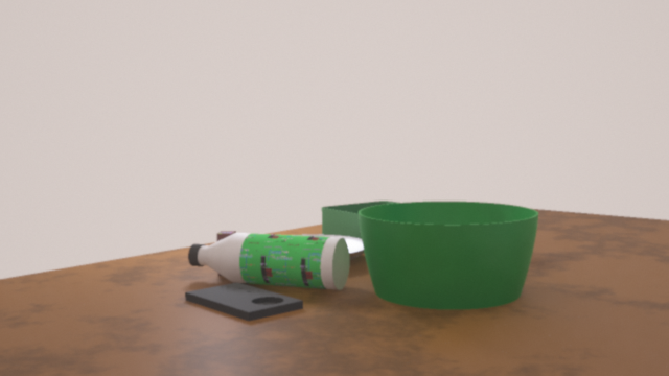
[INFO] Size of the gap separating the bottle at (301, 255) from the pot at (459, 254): 2.4 centimeters
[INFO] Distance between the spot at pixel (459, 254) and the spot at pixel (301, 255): 20.9 centimeters
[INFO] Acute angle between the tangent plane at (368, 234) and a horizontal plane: 82°
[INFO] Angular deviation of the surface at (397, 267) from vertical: 12°
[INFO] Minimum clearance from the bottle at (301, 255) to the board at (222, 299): 1.5 centimeters
